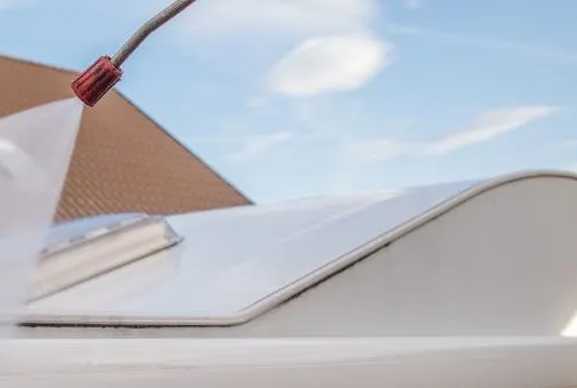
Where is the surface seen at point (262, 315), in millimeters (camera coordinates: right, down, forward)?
(-45, 210, 1744)

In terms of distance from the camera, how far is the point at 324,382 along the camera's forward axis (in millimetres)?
1707

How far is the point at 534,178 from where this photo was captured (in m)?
2.55

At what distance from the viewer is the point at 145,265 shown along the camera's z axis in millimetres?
2347

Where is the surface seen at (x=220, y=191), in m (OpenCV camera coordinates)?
(-0.86, -0.03, 12.75)

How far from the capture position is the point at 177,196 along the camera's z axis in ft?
37.9

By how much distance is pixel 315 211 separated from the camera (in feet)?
7.93

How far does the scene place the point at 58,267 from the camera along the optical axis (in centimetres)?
221

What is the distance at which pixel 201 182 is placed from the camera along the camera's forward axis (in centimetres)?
1227

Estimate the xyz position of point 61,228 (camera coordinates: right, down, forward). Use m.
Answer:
(-0.56, 0.09, 2.45)

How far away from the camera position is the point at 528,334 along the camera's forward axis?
2389 millimetres

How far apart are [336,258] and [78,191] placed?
8.21 m

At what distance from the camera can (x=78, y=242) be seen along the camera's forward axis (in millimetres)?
2310
